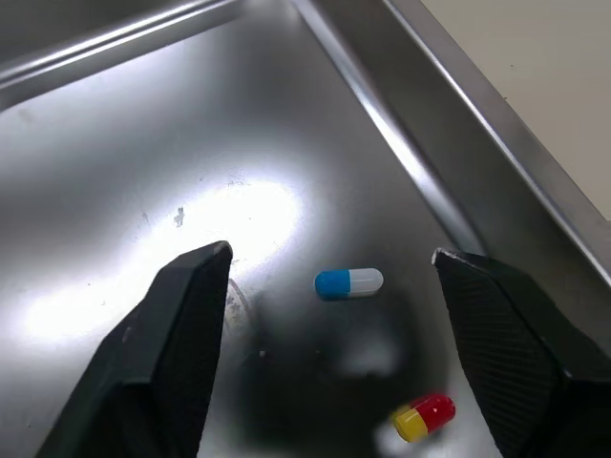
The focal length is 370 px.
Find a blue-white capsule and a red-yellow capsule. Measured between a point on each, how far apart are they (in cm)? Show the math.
Blue-white capsule: pixel (348, 282), depth ≈ 12.2 cm
Red-yellow capsule: pixel (422, 416), depth ≈ 10.3 cm
Difference across the image ≈ 4.0 cm
Depth difference = 12.2 - 10.3 = 1.9 cm
Total distance = √(difference across the image² + depth difference²) = √(4.0² + 1.9²) = 4.4 cm
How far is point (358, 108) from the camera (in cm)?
15.2
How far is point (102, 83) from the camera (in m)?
0.157
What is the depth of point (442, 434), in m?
0.109
